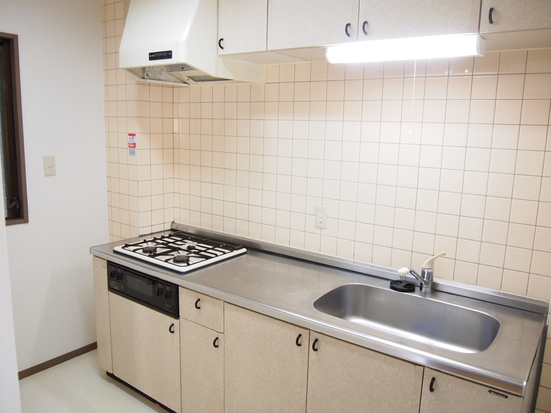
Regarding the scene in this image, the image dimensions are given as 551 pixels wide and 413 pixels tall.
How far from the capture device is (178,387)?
2379mm

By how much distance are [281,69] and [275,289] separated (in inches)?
48.4

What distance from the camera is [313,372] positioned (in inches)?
71.1

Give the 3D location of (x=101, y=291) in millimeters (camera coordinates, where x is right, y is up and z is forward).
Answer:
(-1071, -521, 2707)

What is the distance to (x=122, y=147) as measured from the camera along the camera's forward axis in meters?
2.96

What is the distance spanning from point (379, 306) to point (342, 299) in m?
0.18

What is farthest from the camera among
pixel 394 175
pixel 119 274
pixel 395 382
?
pixel 119 274

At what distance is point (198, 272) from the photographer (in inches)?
89.7

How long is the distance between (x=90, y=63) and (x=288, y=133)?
4.92 ft

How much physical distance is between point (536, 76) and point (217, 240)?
1.96 m

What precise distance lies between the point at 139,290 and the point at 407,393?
1.53 metres

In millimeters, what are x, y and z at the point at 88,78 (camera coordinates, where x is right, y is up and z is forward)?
(-1256, 859, 2957)

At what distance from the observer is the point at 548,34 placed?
1502 millimetres

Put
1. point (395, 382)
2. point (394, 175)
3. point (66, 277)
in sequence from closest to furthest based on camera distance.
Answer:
1. point (395, 382)
2. point (394, 175)
3. point (66, 277)

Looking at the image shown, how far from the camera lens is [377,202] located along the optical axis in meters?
2.23

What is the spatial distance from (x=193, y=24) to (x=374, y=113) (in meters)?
0.98

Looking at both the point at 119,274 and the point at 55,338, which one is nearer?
the point at 119,274

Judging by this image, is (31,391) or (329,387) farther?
(31,391)

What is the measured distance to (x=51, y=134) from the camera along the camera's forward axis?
281 centimetres

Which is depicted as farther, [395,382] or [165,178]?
[165,178]

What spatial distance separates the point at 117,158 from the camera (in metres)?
3.02

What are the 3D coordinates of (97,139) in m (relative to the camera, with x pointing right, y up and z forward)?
(-1.24, 0.47, 3.05)

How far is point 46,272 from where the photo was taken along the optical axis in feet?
9.54
